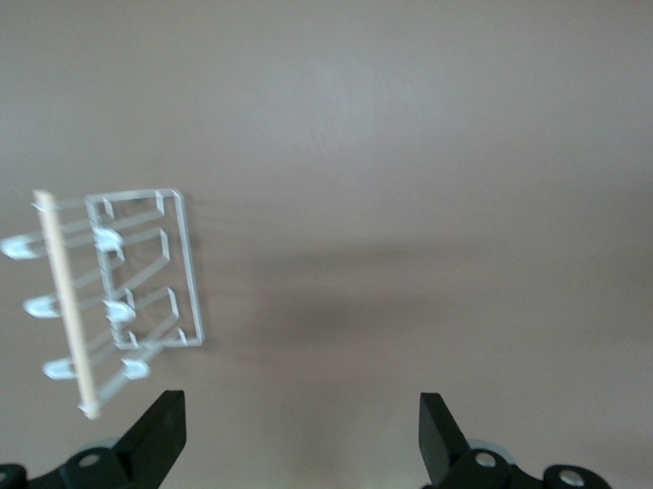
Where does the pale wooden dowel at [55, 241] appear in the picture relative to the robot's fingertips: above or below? Above
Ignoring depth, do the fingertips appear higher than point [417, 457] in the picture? Yes
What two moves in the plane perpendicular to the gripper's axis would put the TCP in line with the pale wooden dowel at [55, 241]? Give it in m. Left: 0.268 m; up: 0.049 m
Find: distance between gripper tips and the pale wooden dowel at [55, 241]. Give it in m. Approximately 0.362 m
